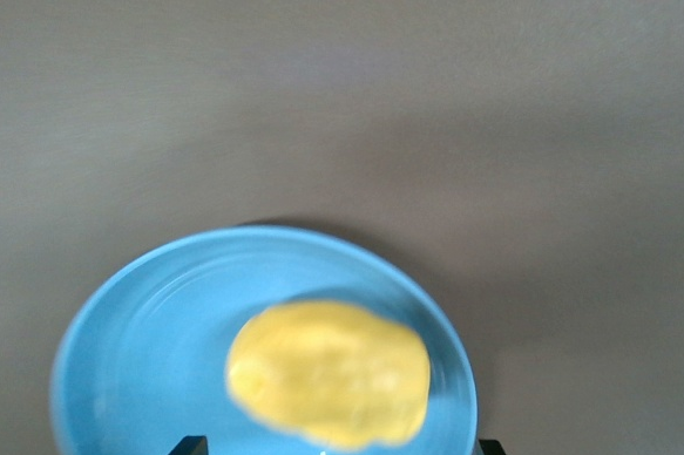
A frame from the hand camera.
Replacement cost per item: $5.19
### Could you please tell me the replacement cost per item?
The replacement cost is $5.19 per item.

### offset fingertips→the plate near (126, 364), gripper frame, all three axes
Report lengths in mm.
Left: 111 millimetres, then up: 14 millimetres, then forward: 59 millimetres.

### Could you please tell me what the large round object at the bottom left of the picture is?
A blue plate

### Tell me the sideways distance I'd have to cover to line up with the point near (329, 373). Report lengths in mm.
Left: 8 millimetres.

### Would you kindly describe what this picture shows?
A slightly blurry view shows a lumpy yellow item resting on a blue plate on a plain greyish-brown surface.

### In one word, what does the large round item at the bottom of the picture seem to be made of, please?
Plastic

### How much up or down, in gripper terms, separates the jaws' aim from the point near (329, 373)? Report lengths in mm.
Up: 21 millimetres.

